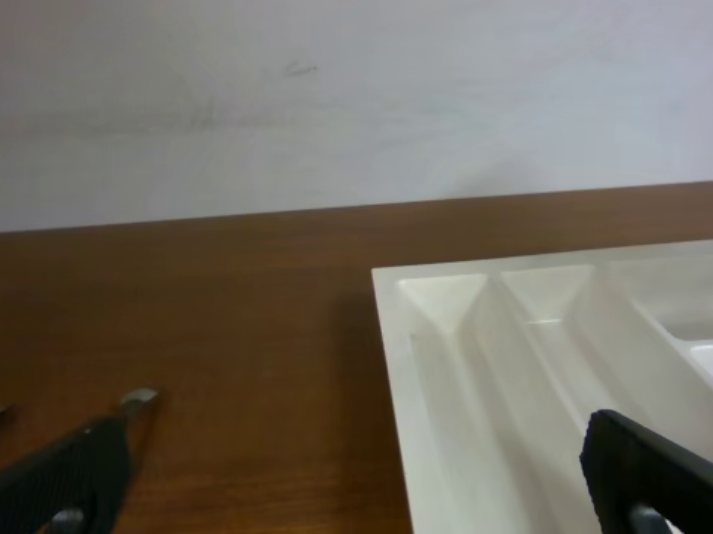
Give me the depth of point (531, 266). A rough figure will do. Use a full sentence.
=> The camera sees point (531, 266) at a depth of 38 centimeters.
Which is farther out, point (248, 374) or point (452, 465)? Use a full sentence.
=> Between point (248, 374) and point (452, 465), the object deeper in the scene is point (248, 374).
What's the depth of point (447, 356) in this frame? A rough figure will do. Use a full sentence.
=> The range from the camera to point (447, 356) is 36 centimeters.
